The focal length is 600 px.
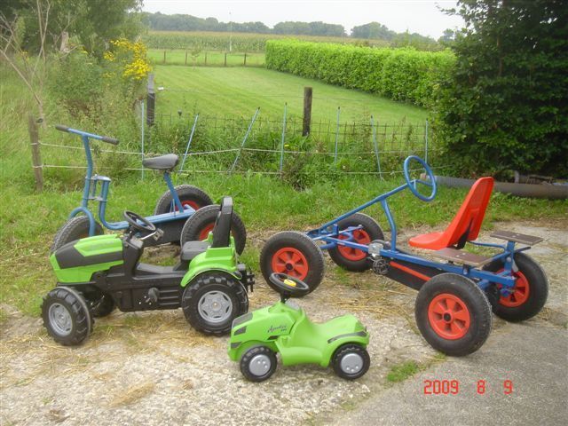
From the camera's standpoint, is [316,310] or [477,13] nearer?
[316,310]

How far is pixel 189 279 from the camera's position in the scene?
437cm

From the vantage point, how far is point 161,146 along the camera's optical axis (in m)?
9.00

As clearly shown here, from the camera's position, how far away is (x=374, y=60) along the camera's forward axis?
23.3 metres

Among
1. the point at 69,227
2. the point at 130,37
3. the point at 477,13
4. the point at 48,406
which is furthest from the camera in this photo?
the point at 130,37

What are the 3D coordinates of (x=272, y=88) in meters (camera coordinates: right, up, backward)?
(-0.47, 5.27, -25.56)

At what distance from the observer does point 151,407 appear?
141 inches

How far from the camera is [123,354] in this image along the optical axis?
4.22m

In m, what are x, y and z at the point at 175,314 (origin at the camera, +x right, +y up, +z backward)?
(-0.87, -0.82, -4.86)

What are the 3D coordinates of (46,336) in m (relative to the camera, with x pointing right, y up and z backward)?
(-1.76, -0.92, -4.49)

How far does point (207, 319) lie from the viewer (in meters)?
4.42

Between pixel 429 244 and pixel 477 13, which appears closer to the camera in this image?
pixel 429 244

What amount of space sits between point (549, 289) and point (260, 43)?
138 ft

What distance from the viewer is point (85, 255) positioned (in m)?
4.32

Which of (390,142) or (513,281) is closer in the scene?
(513,281)

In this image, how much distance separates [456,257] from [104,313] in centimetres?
274

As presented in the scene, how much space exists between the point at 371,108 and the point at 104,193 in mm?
14762

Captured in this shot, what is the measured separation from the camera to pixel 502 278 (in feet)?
14.7

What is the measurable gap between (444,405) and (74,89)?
1043 centimetres

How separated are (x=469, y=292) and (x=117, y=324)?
2634 millimetres

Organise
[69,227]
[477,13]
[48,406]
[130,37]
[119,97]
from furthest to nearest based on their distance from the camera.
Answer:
[130,37] → [119,97] → [477,13] → [69,227] → [48,406]

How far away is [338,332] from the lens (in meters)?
3.97

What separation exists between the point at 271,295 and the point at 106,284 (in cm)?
150
